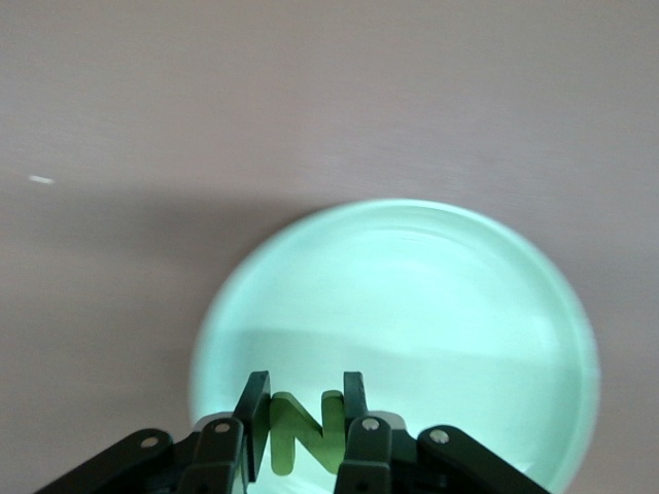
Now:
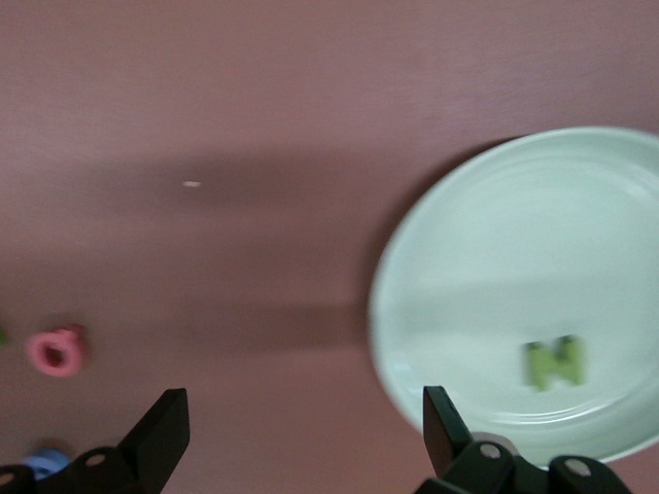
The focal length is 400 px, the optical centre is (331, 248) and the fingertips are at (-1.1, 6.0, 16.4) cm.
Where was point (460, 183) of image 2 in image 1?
[321, 232]
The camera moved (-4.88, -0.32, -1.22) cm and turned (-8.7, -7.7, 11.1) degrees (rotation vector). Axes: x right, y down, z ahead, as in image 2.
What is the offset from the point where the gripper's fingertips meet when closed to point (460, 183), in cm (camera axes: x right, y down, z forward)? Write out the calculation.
Same point in image 1: (321, 232)
Lens distortion: small
Corrected for the turn = (321, 232) rotated by (8.7, 7.7, -11.1) degrees = (366, 167)
Shift in x = 366 − 460 = -94 px
Pixels from centre = 366 − 331 = 35 px
Depth = (focal length × move right − pixels from centre × move ahead) ÷ shift = (400 × (-4.88) − 35 × (-1.22)) ÷ (-94) = (-1952 − (-42.7)) ÷ (-94) = -1909.3 ÷ (-94) = 20.3 cm
Right of the camera = (x − centre x) × depth ÷ focal length = (460 − 331) × 20.3 ÷ 400 = 6.5 cm
Down from the camera = (y − centre y) × depth ÷ focal length = (183 − 248) × 20.3 ÷ 400 = -3.3 cm
From the fingertips = (right, down, depth) − fingertips = (6.5, -3.3, 20.3) − (-1.1, 6.0, 16.4) = (7.6, -9.3, 3.9) cm
Between the fingers? no
